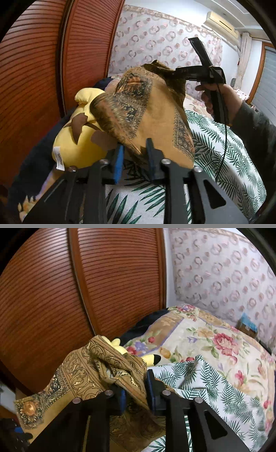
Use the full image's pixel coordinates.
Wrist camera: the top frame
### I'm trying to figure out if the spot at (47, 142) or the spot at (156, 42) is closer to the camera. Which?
The spot at (47, 142)

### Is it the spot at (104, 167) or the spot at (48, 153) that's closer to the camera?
The spot at (104, 167)

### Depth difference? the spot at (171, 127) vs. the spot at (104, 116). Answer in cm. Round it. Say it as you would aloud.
Four centimetres

